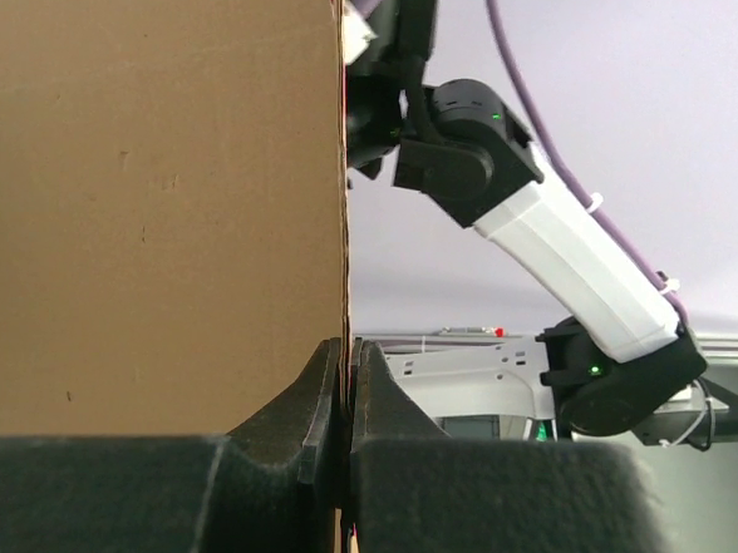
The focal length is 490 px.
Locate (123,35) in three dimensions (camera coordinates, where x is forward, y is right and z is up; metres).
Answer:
(0.153, -0.076, 0.075)

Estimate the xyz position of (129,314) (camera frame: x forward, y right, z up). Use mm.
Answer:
(159, -77, -12)

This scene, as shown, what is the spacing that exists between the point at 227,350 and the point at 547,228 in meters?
0.230

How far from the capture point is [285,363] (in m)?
0.156

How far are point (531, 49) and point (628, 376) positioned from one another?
364 millimetres

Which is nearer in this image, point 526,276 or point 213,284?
point 213,284

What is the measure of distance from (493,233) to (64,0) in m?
0.246

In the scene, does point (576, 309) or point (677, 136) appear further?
point (677, 136)

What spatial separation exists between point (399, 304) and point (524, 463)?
2.710 ft

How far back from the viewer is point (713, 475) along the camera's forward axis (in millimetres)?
2352

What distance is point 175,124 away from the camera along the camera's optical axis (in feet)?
0.495

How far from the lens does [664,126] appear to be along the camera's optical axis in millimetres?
575

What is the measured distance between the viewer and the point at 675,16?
49.7 centimetres

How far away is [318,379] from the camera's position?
105mm

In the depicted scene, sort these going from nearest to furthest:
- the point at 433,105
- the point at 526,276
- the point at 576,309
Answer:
the point at 433,105 → the point at 576,309 → the point at 526,276

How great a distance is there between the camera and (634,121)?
22.61 inches

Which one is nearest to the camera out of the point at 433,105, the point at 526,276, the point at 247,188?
the point at 247,188

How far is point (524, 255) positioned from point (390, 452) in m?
0.315

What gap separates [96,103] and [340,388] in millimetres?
123

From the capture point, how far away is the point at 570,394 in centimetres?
40.3

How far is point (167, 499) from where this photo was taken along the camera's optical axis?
0.031 metres

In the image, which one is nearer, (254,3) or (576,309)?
(254,3)

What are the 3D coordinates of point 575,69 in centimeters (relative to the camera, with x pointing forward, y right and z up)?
(54.4, 22.9, 22.9)
